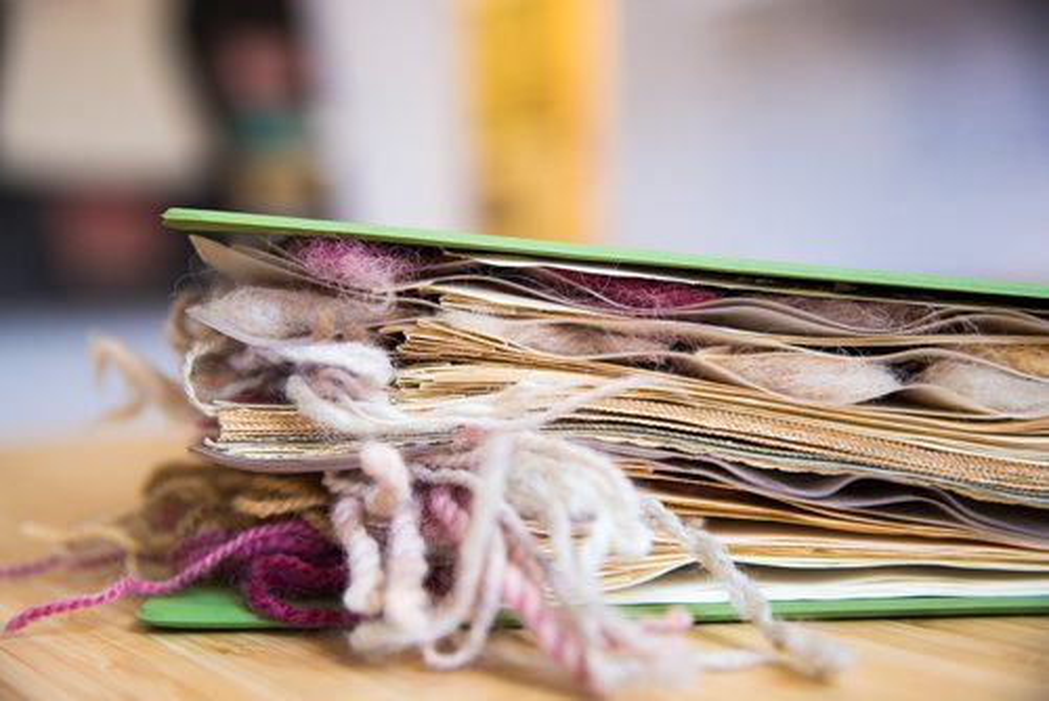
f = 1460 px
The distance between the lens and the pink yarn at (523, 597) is 280 mm.
